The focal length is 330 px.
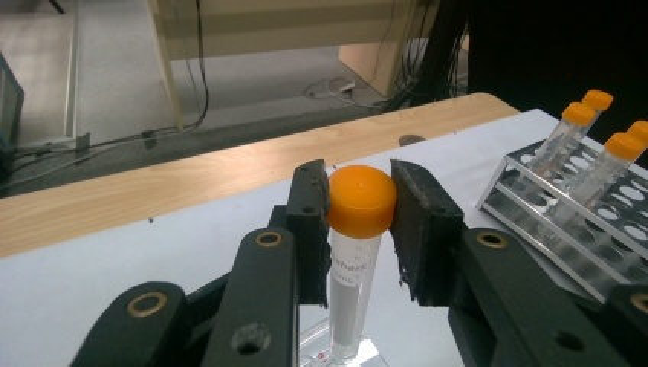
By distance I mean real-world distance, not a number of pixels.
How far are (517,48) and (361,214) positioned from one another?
139.7 centimetres

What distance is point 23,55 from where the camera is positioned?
1966 mm

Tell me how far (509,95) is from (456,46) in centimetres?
33.2

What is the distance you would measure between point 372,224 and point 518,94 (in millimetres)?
1396

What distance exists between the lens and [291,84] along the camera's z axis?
2.033 meters

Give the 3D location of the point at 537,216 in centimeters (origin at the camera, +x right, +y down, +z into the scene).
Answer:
(19.7, 3.0, 30.4)

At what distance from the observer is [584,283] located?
283 millimetres

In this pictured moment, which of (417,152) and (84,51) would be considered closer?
(417,152)

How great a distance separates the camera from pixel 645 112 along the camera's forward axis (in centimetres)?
87.4

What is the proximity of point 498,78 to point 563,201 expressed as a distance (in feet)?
3.972

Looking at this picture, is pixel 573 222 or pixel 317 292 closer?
pixel 317 292

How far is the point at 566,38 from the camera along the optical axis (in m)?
1.018

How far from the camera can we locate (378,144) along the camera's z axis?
469mm

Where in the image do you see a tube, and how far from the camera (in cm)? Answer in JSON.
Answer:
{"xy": [359, 253], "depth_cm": 9.7}

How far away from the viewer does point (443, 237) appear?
0.246ft

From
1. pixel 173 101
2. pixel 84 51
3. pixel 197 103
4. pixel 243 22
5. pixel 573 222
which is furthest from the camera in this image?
pixel 84 51

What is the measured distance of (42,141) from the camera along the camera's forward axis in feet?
4.630

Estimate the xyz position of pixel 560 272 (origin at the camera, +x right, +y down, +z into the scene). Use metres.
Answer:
(0.222, 0.084, 0.309)
